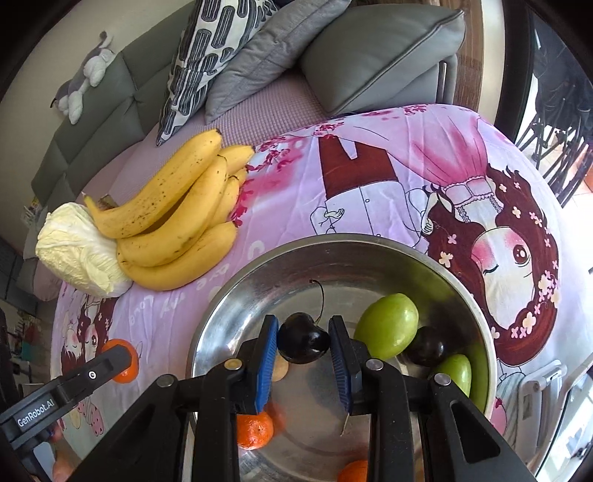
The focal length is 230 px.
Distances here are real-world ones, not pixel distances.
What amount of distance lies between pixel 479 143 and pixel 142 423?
0.377 metres

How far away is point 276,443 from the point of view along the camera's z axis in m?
0.144

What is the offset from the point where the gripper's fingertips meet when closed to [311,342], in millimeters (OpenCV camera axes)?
(4, 4, -22)

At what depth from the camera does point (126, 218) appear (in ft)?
0.598

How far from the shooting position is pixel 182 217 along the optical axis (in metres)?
0.200

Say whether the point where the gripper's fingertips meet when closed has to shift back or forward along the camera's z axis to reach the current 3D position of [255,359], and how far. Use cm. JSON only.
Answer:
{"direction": "back", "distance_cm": 4.6}

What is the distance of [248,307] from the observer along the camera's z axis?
0.187 m

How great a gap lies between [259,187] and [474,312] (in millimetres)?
258

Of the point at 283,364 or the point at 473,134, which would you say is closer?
the point at 283,364

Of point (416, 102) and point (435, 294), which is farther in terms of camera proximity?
point (416, 102)

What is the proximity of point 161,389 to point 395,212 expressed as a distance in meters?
0.216

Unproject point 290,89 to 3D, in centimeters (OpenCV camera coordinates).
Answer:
(-2.0, -34.6, 36.2)

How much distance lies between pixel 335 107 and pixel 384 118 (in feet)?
0.258

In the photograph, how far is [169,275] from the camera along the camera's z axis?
8.92 inches

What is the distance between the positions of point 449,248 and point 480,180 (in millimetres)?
103

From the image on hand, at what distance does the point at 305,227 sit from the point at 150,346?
0.232 m

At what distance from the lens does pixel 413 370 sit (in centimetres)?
14.2

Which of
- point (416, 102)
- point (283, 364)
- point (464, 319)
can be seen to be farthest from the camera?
point (416, 102)

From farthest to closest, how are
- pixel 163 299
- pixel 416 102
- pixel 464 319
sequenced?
pixel 416 102 → pixel 163 299 → pixel 464 319

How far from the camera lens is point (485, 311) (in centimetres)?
13.4

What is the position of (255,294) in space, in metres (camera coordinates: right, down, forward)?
(-0.038, 0.027, 0.186)

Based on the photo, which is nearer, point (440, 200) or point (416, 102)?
point (440, 200)

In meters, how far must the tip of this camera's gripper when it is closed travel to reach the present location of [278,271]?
0.064

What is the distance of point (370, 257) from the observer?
0.544 feet

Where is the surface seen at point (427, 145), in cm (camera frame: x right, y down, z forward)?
(15.4, -14.0, 21.9)

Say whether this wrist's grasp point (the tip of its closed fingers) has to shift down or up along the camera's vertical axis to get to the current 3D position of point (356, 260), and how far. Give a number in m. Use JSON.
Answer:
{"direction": "up", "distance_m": 0.037}

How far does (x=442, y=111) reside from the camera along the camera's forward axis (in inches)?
9.57
